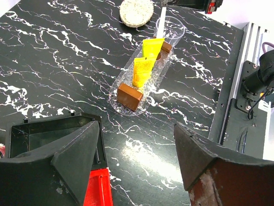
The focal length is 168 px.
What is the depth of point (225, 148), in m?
0.089
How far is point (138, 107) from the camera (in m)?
0.457
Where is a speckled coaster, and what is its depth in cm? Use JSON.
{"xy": [136, 10], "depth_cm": 58.7}
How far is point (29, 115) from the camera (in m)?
0.408
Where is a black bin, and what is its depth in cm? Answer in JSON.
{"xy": [38, 131], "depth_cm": 38.2}
